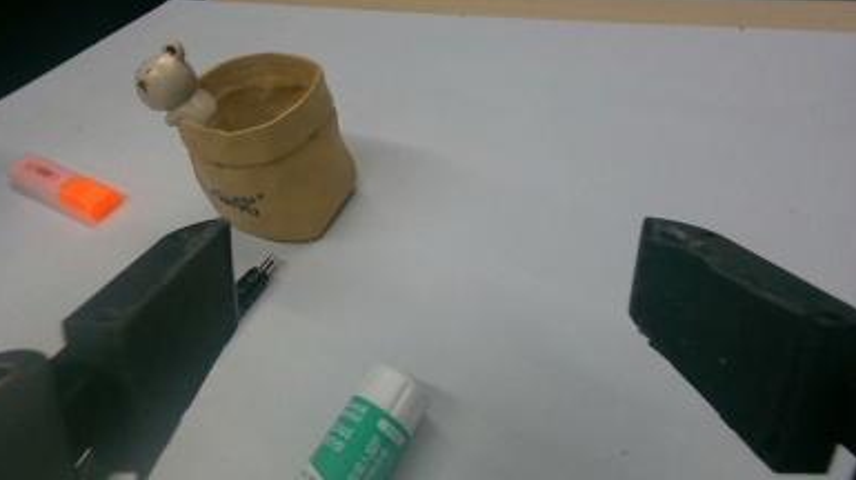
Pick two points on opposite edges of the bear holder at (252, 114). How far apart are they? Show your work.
Physical size ~ 8.2 cm
Edges: (193, 173), (326, 83)
Apparent size = sqrt((326 - 193)**2 + (173 - 83)**2) = 161 px
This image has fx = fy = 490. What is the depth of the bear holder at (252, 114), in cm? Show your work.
Distance = focal length * physical size / apparent size = 490 * 8.2 / 161 = 25.0 cm
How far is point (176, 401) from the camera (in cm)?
7.3
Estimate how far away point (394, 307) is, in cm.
22.0
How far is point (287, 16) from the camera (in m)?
0.494
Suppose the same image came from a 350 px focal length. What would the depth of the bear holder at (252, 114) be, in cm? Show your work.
Distance = focal length * physical size / apparent size = 350 * 8.2 / 161 = 17.8 cm
